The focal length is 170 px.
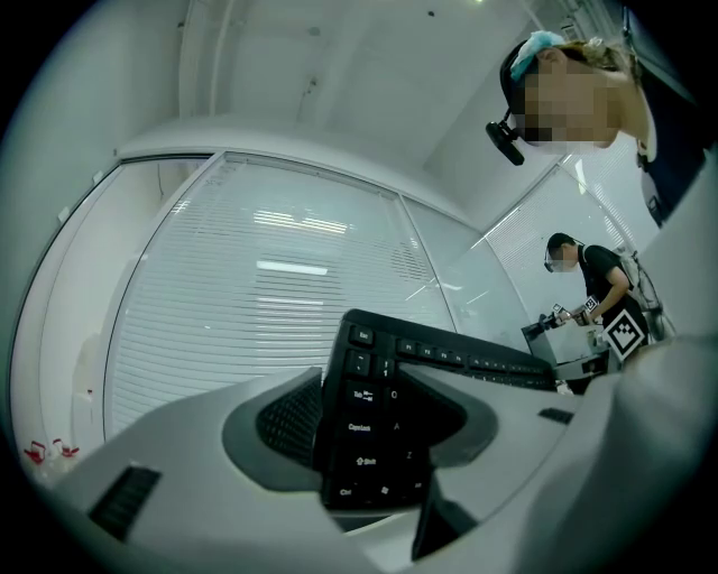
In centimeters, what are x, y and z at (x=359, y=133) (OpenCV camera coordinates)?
(0.2, -183.1, 160.6)

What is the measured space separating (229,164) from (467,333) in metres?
1.58

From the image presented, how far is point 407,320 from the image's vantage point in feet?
2.11

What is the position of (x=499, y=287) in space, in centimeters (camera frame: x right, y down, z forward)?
(117.0, 0.5, 117.2)

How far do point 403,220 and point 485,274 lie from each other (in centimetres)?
78.3

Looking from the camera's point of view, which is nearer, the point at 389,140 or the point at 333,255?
the point at 333,255

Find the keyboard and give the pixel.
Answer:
(375,432)

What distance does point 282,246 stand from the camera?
1.919 ft

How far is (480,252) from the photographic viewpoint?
133.6 cm

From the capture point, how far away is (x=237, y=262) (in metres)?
0.48

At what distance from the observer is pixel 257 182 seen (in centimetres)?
71.0

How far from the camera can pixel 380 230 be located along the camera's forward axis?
0.89 m

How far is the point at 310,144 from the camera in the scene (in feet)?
3.56

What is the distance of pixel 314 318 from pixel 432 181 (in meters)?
2.20

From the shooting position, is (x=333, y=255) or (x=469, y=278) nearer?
(x=333, y=255)

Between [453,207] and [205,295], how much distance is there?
2.06 metres

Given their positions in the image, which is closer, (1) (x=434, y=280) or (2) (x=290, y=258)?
(2) (x=290, y=258)

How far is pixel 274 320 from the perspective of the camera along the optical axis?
1.468 feet
